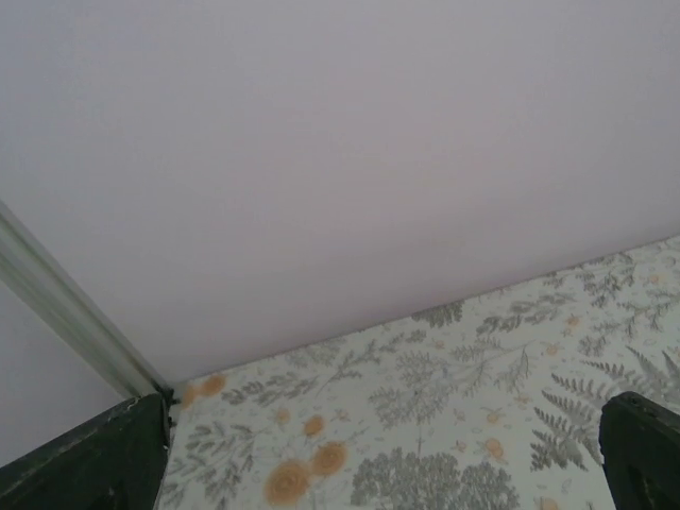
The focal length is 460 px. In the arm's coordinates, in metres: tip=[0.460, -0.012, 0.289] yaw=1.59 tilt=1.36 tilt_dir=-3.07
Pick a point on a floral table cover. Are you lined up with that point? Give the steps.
Floral table cover: at (429, 411)
Spot straight below the gripper: below the picture
Error right in the picture: about -0.028 m
Error up in the picture: about 0.186 m
Picture right, in the arm's axes = (cos(yaw), sin(yaw)) = (cos(1.59), sin(1.59)) = (-0.019, 1.000)
Picture up, in the arm's axes = (-sin(yaw), cos(yaw)) = (-1.000, -0.019)
Move = error right * picture right + error up * picture up = -0.028 * (-0.019, 1.000) + 0.186 * (-1.000, -0.019) = (-0.185, -0.032) m
Goal = tip + move = (0.460, -0.012) + (-0.185, -0.032) = (0.275, -0.044) m
Length of the move = sqrt((-0.185)^2 + (-0.032)^2) = 0.188 m
Lined up (within 0.02 m)? 0.188 >= 0.02, so no
